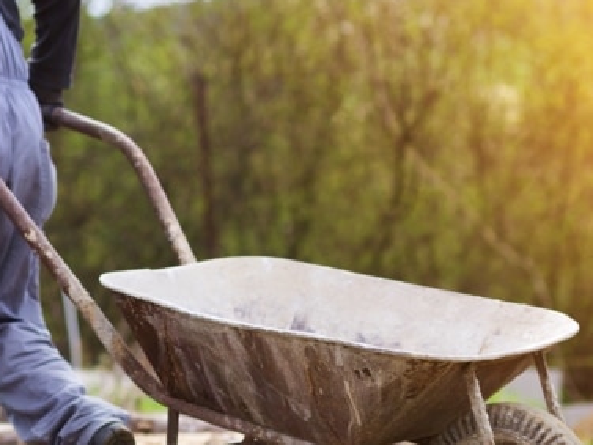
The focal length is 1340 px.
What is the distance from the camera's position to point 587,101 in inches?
365

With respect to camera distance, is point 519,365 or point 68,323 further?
point 68,323

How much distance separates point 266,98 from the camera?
9.09 meters

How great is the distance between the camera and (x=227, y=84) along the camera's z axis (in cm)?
903

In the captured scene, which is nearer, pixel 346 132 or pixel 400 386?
pixel 400 386

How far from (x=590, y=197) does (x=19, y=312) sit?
6.46 m

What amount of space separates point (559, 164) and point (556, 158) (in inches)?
1.9

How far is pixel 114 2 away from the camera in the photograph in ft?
29.2

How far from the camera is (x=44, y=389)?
11.1ft

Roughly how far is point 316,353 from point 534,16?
6.97 metres

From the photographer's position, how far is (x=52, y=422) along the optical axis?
329 cm

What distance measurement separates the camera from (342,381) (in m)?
2.68

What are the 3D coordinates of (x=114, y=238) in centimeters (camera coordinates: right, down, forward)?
(-123, 11, 903)

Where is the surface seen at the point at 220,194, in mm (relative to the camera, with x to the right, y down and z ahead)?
(-509, -190, 9022)

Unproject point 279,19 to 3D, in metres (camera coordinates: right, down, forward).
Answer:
(-0.12, -1.36, 8.99)

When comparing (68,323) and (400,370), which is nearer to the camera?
(400,370)

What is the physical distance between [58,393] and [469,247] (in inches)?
249

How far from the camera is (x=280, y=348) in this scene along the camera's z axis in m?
2.72

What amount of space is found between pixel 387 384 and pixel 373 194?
6.70m

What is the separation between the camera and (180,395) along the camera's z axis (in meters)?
3.13

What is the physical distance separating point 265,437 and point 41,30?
151 cm
